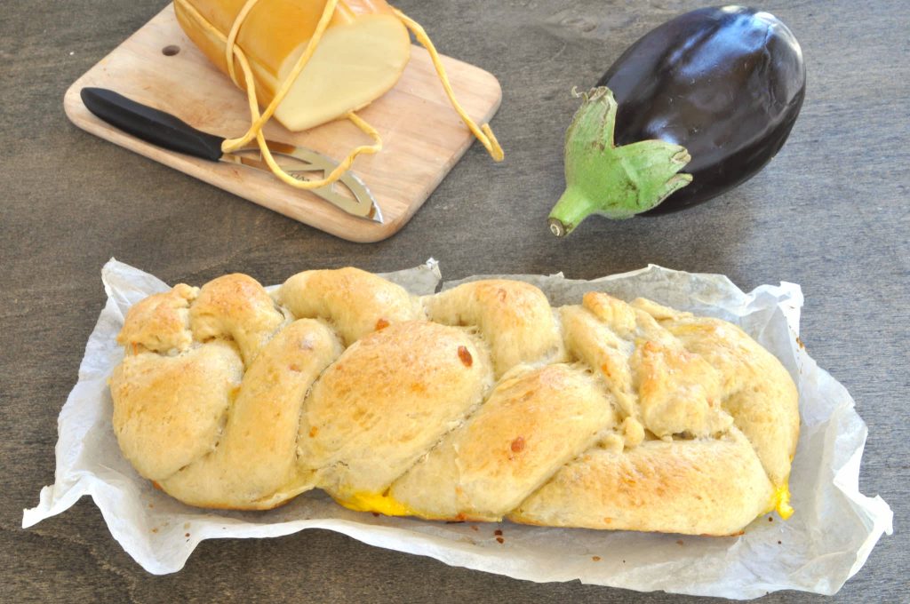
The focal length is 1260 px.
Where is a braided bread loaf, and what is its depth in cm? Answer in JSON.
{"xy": [454, 405], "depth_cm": 61.6}
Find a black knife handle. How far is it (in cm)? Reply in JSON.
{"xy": [150, 124], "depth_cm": 80.8}
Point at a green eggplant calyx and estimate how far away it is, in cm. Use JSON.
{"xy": [612, 168], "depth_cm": 72.7}
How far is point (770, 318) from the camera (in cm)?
70.6
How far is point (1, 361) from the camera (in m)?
0.731
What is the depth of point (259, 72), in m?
0.801
